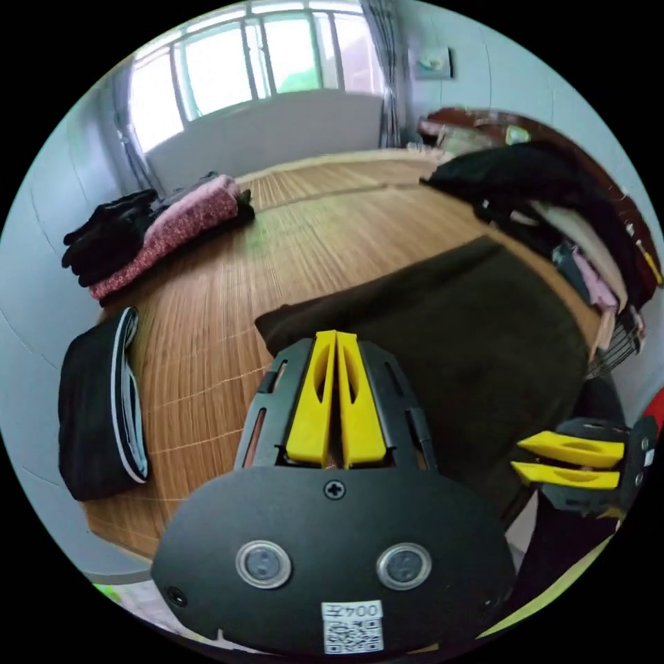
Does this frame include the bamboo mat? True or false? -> true
